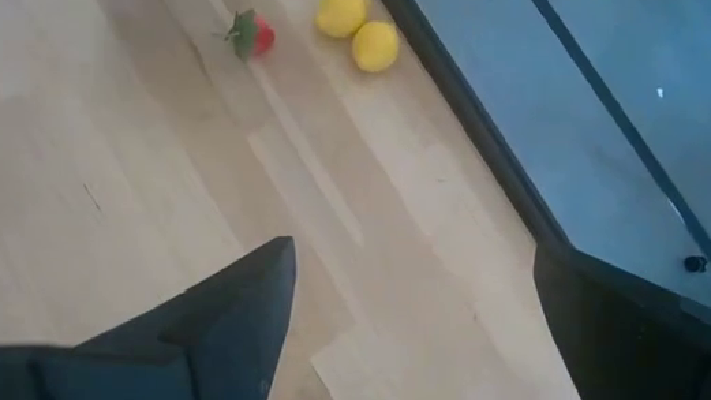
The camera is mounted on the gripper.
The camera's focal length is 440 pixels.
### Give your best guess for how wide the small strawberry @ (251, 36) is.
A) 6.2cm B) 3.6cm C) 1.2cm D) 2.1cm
B) 3.6cm

